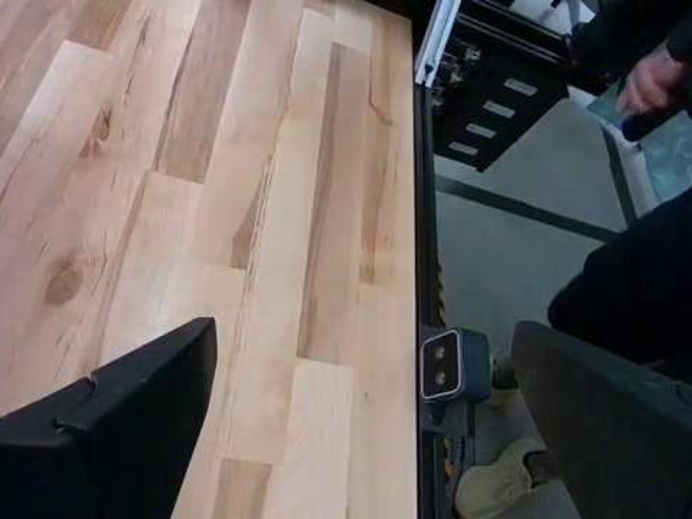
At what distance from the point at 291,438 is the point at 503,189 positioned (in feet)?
5.690

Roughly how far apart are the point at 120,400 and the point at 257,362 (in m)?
0.259

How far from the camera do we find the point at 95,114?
1.169 ft

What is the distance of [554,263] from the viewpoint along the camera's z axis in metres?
1.781

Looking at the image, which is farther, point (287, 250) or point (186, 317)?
point (287, 250)

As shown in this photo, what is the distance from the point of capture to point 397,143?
0.468 m

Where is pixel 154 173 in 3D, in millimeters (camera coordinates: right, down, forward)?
(-146, -66, 353)

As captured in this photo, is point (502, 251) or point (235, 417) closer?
point (235, 417)

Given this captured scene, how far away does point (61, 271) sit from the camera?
0.971 ft

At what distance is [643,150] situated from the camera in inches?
93.04

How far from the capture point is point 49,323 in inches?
11.02

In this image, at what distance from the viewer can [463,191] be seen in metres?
1.770

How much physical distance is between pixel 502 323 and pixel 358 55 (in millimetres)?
1236

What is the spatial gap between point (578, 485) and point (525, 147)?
2.148 metres

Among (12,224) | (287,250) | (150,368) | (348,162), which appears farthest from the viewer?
(348,162)

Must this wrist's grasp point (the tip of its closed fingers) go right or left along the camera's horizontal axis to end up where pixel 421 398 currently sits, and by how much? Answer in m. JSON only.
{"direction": "right", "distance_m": 0.048}

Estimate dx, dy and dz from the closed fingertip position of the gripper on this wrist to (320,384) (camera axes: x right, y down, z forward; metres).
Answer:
(-0.025, 0.068, 0.219)

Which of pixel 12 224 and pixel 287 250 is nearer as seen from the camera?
pixel 12 224

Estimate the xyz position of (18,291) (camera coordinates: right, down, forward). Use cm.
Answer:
(-20.3, 2.0, 28.1)

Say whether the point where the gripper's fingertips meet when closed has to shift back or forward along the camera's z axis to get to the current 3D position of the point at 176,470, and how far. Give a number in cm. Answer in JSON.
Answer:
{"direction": "back", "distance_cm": 2.6}

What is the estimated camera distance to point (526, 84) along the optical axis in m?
0.625

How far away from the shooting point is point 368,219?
411 mm

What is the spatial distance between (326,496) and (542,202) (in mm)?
1851

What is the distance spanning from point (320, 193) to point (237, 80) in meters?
0.136

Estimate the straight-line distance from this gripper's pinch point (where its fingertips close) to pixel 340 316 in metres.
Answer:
0.250

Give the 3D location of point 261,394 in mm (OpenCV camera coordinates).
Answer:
(-57, 90, 310)

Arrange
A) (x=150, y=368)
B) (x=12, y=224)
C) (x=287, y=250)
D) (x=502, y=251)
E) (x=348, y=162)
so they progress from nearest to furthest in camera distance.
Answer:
1. (x=150, y=368)
2. (x=12, y=224)
3. (x=287, y=250)
4. (x=348, y=162)
5. (x=502, y=251)
